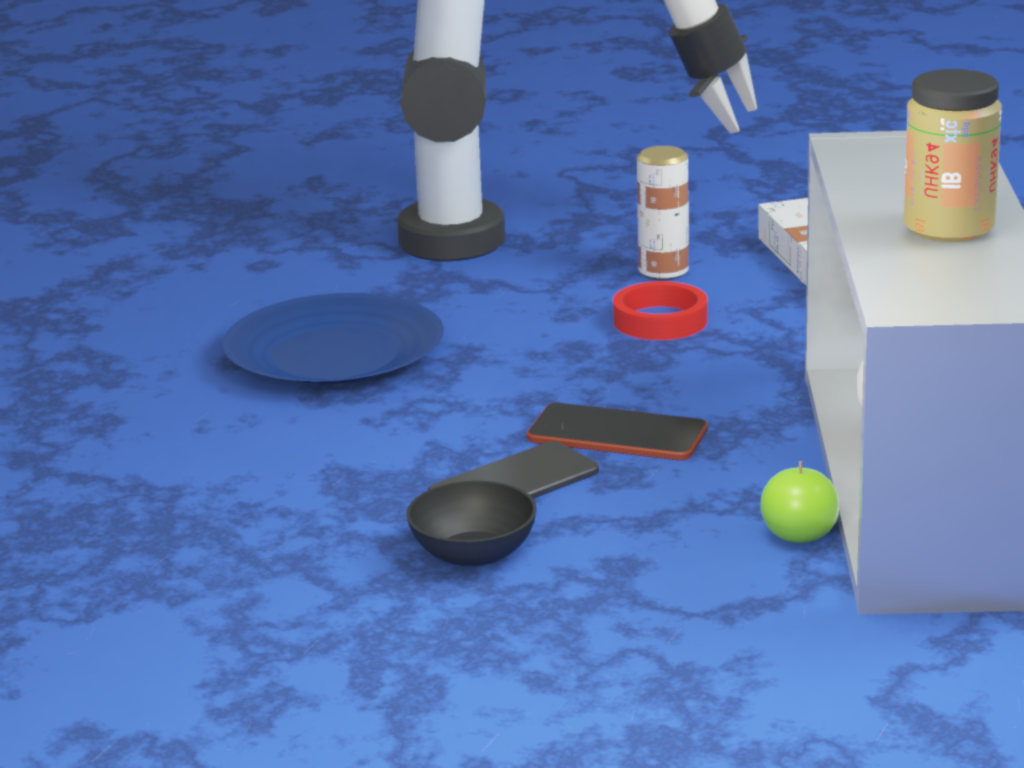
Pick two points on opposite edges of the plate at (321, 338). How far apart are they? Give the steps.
Actual size ≈ 21.6 cm
Endpoints: (224, 338), (441, 338)
Size in the image = 441 − 224 = 217 px
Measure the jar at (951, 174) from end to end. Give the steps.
Actual size ≈ 13.6 cm
Endpoints: (949, 241), (955, 69)
Size in the image = √((955 − 949)² + (241 − 69)²) = 172 px
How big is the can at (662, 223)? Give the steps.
Actual size ≈ 14.1 cm
Endpoints: (662, 146), (663, 280)
Size in the image = √((663 − 662)² + (280 − 146)²) = 134 px
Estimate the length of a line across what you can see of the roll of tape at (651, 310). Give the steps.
Actual size ≈ 9.4 cm
Endpoints: (613, 310), (707, 310)
Size in the image = 707 − 613 = 94 px
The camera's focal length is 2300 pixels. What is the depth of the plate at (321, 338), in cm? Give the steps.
Distance from the camera = focal length × actual size ÷ size in the image = 2300 × 21.6 ÷ 217 = 228.9 cm
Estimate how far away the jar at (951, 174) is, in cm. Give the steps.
Distance from the camera = focal length × actual size ÷ size in the image = 2300 × 13.6 ÷ 172 = 181.9 cm
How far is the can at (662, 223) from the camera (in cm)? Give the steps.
Distance from the camera = focal length × actual size ÷ size in the image = 2300 × 14.1 ÷ 134 = 242.0 cm
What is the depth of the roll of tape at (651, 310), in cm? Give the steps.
Distance from the camera = focal length × actual size ÷ size in the image = 2300 × 9.4 ÷ 94 = 230.0 cm
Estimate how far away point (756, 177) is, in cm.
270.3
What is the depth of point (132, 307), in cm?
241.0
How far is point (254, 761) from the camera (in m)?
1.633
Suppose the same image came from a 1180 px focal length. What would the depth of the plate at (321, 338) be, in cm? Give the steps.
Distance from the camera = focal length × actual size ÷ size in the image = 1180 × 21.6 ÷ 217 = 117.5 cm
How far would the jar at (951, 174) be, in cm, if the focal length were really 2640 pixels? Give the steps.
Distance from the camera = focal length × actual size ÷ size in the image = 2640 × 13.6 ÷ 172 = 208.7 cm
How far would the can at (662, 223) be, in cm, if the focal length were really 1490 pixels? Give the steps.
Distance from the camera = focal length × actual size ÷ size in the image = 1490 × 14.1 ÷ 134 = 156.8 cm
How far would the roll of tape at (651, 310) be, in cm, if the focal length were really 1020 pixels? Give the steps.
Distance from the camera = focal length × actual size ÷ size in the image = 1020 × 9.4 ÷ 94 = 102.0 cm
